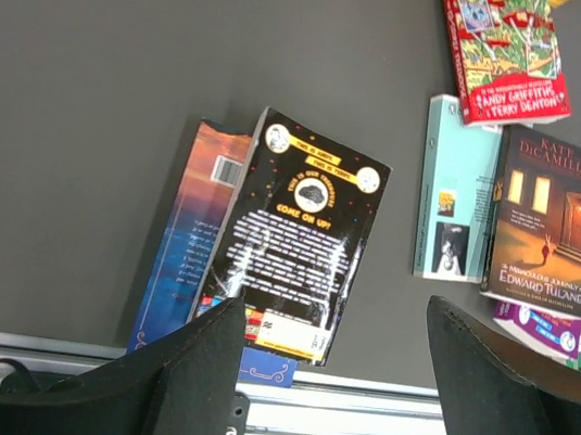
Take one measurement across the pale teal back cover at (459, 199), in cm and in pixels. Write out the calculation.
Physical size ≈ 16.6 cm
Edge pixels: (453, 279), (465, 127)
Size in the image = √((465 - 453)² + (279 - 127)²) = 152 px
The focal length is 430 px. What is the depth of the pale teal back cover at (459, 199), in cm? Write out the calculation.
Distance from the camera = focal length × physical size / size in the image = 430 × 16.6 / 152 = 47.0 cm
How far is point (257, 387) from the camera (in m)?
0.412
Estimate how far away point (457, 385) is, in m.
0.112
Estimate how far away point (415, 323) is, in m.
0.473
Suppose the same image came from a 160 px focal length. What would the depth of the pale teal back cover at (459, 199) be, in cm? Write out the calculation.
Distance from the camera = focal length × physical size / size in the image = 160 × 16.6 / 152 = 17.5 cm
